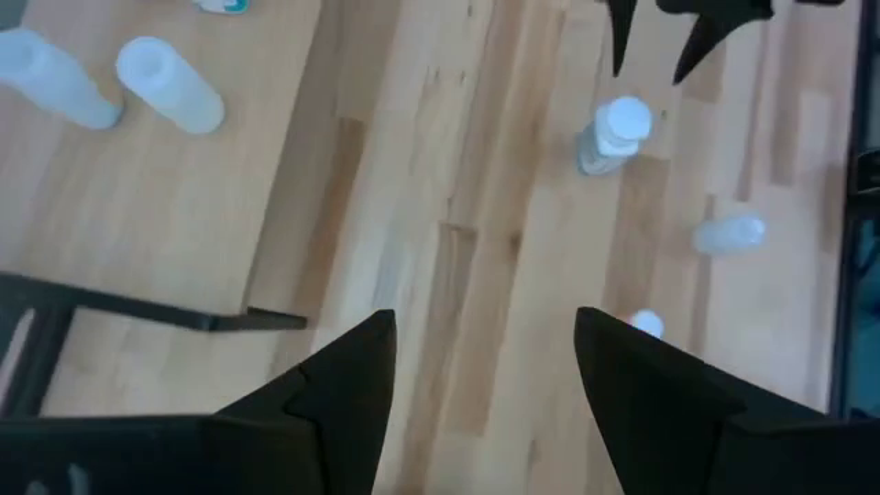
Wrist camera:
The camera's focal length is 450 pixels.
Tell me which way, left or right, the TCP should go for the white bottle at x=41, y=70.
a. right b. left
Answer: b.
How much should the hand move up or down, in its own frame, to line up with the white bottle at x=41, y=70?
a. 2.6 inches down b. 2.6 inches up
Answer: b.
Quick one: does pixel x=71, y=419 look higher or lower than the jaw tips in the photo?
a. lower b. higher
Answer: a.
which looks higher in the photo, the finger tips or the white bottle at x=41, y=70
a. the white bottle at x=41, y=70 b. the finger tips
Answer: a.
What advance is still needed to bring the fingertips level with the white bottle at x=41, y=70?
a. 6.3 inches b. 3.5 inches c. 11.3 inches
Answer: a.
